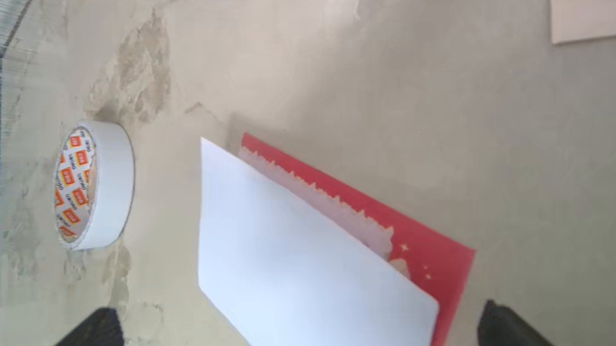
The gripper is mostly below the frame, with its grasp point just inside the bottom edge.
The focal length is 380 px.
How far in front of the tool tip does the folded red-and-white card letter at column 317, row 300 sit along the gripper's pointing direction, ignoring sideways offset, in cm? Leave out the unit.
4.8

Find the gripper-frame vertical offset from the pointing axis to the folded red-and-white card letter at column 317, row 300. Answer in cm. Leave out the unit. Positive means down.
4.8

